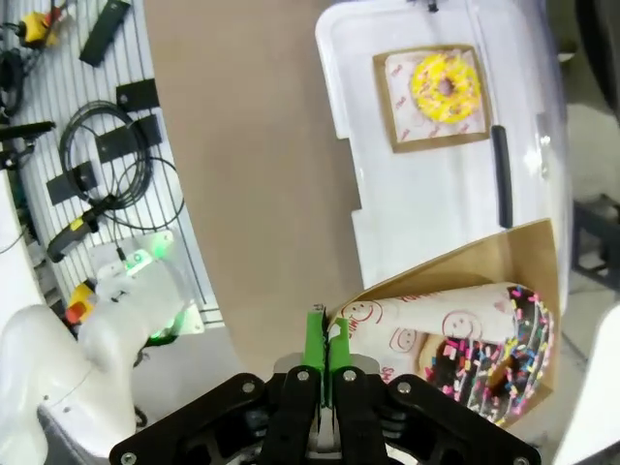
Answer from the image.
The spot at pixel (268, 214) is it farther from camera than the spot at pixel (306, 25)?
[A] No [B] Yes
B
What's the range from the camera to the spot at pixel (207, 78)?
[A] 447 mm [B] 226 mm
A
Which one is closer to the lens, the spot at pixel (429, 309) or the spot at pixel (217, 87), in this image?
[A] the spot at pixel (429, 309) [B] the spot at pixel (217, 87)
A
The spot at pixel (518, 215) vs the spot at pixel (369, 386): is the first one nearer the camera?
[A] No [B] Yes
A
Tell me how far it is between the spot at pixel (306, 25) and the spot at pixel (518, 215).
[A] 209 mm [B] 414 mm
B
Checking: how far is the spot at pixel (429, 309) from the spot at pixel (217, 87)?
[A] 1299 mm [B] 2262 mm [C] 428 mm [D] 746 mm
C
